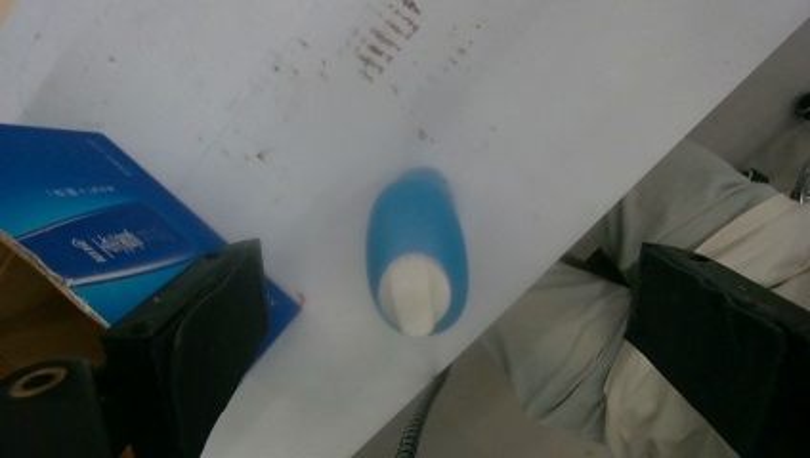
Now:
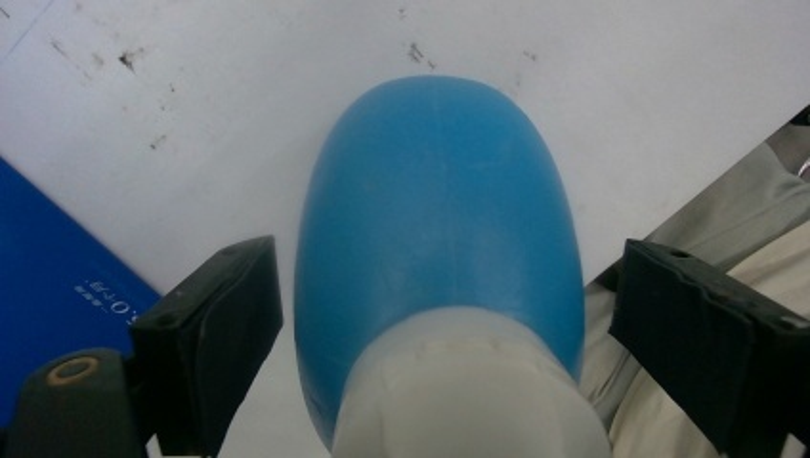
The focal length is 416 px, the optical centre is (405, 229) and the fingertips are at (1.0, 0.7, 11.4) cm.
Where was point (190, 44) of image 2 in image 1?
[294, 144]
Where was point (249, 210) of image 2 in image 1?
[330, 236]
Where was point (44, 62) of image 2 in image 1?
[219, 161]
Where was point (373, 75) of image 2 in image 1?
[398, 149]
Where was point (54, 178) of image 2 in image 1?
[222, 225]
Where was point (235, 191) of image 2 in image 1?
[322, 225]
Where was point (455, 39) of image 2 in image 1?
[445, 124]
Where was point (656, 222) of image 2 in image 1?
[589, 223]
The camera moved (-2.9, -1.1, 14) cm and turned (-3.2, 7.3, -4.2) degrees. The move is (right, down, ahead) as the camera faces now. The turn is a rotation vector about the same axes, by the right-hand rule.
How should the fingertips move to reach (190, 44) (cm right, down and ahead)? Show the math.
Same point in image 1: (294, 144)
Lens distortion: small
Corrected for the turn = (294, 144) rotated by (3.2, -7.3, 4.2) degrees = (241, 105)
Parallax in y = 105 − 44 = 61 px
Pixels from centre = 105 − 229 = -124 px
Depth = (focal length × move down − pixels from centre × move ahead) ÷ parallax = (416 × (-1.1) − (-124) × 14) ÷ 61 = (-457.6 − (-1736)) ÷ 61 = 1278.4 ÷ 61 = 21.0 cm
Right of the camera ≈ -11.0 cm
Down from the camera ≈ -9.4 cm
Offset = (right, down, depth) − fingertips = (-11.0, -9.4, 21.0) − (1.0, 0.7, 11.4) = (-12.0, -10.1, 9.6) cm
Between the fingers? no
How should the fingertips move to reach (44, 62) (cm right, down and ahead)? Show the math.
Same point in image 1: (219, 161)
Lens distortion: small
Corrected for the turn = (219, 161) rotated by (3.2, -7.3, 4.2) degrees = (155, 115)
Parallax in x = 155 − 44 = 111 px
Pixels from centre = 155 − 405 = -250 px
Depth = (focal length × move right − pixels from centre × move ahead) ÷ parallax = (416 × (-2.9) − (-250) × 14) ÷ 111 = (-1206.4 − (-3500)) ÷ 111 = 2293.6 ÷ 111 = 20.7 cm
Right of the camera ≈ -18.1 cm
Down from the camera ≈ -8.4 cm
Offset = (right, down, depth) − fingertips = (-18.1, -8.4, 20.7) − (1.0, 0.7, 11.4) = (-19.1, -9.1, 9.3) cm
Between the fingers? no
